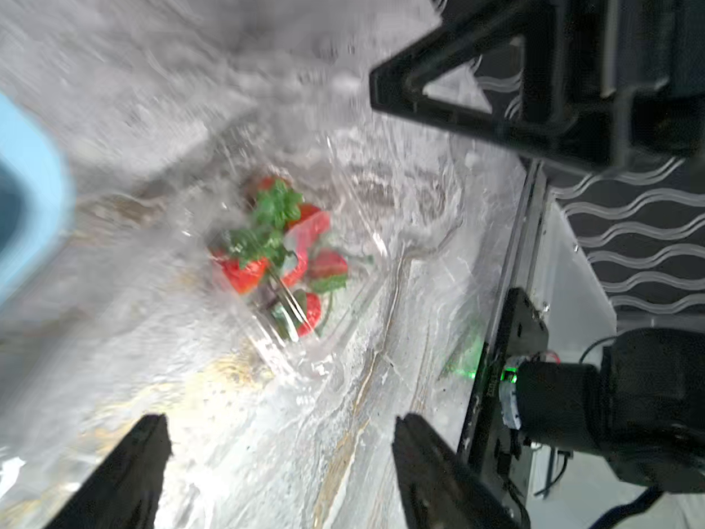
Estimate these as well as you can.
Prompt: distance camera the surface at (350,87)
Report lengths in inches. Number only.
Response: 11.3

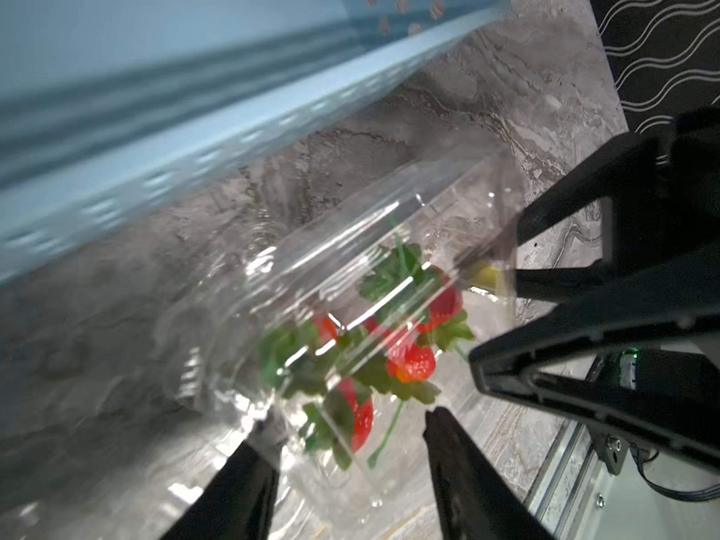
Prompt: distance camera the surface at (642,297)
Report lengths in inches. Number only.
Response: 2.9

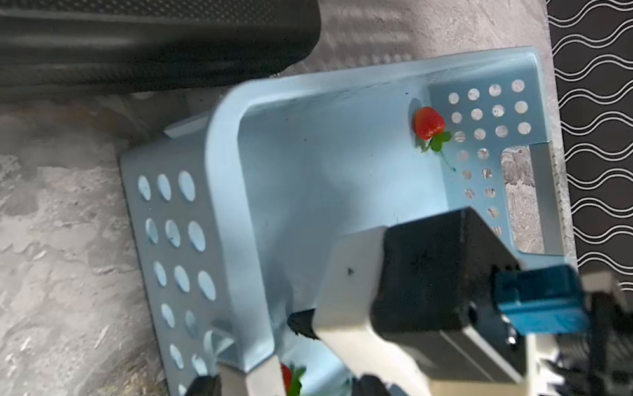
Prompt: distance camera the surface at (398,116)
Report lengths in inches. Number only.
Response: 12.2

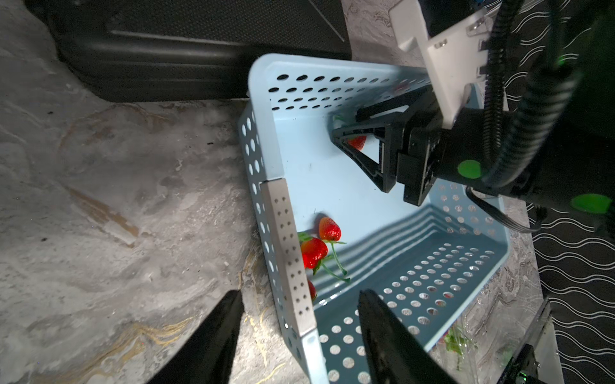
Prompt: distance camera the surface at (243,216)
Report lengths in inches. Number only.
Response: 7.3

